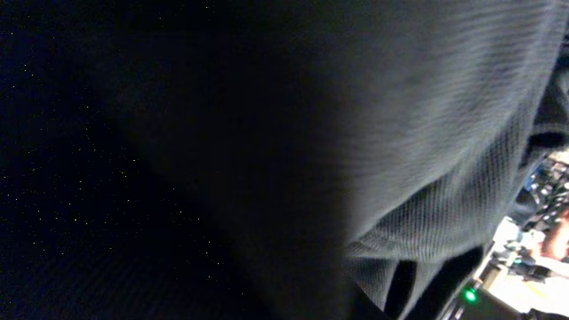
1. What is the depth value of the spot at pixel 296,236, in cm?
7.0 cm
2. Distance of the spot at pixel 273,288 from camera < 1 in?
no
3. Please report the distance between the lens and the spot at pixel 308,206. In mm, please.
69 mm
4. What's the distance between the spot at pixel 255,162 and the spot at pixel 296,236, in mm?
20 mm
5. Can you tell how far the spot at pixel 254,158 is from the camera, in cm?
6.6 cm
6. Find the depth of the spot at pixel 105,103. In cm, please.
6.0 cm
